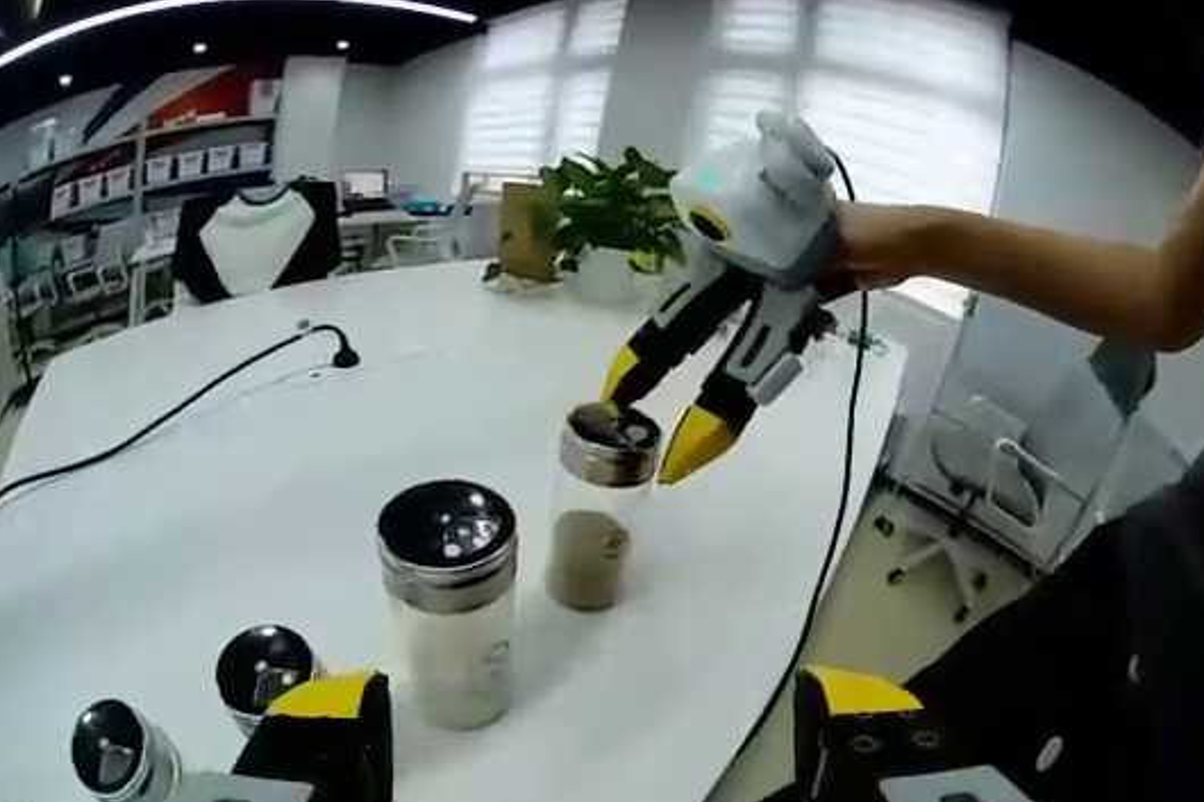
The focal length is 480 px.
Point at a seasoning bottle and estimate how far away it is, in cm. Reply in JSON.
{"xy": [609, 444], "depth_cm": 25.1}
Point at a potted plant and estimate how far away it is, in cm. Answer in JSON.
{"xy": [614, 228], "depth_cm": 92.9}
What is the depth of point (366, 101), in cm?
346.9
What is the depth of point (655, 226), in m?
0.933
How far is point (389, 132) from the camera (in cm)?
387.2
